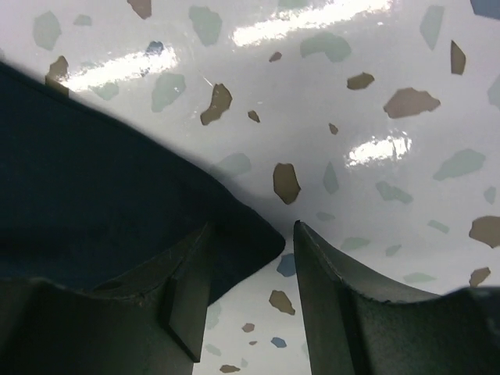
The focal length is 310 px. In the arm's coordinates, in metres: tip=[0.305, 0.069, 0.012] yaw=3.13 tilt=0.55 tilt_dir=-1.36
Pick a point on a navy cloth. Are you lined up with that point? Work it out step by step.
Navy cloth: pixel (98, 199)
Going straight down, the gripper lands at: (254, 227)
Error right in the picture ~ -0.080 m
Error up in the picture ~ 0.011 m
Picture right, in the arm's axes = (cos(yaw), sin(yaw)) = (cos(3.13), sin(3.13)) = (-1.000, 0.012)
Picture up, in the arm's axes = (-sin(yaw), cos(yaw)) = (-0.012, -1.000)
Move = error right * picture right + error up * picture up = -0.080 * (-1.000, 0.012) + 0.011 * (-0.012, -1.000) = (0.080, -0.012) m
Goal = tip + move = (0.305, 0.069) + (0.080, -0.012) = (0.385, 0.057) m
Length of the move = sqrt(0.080**2 + (-0.012)**2) = 0.081 m
Lined up (within 0.02 m)? 0.081 >= 0.02, so no
